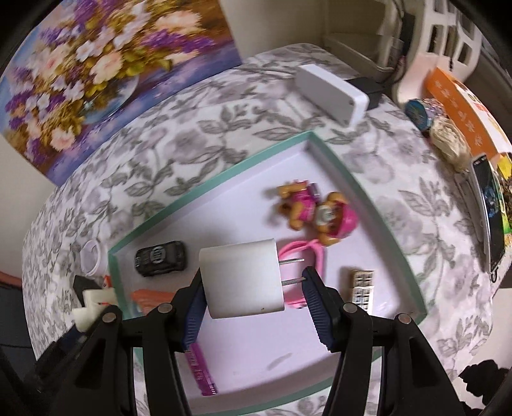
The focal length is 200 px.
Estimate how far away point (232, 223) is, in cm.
20.7
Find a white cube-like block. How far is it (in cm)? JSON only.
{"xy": [240, 276], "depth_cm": 9.7}
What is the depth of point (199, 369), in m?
0.155
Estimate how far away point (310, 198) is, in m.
0.174
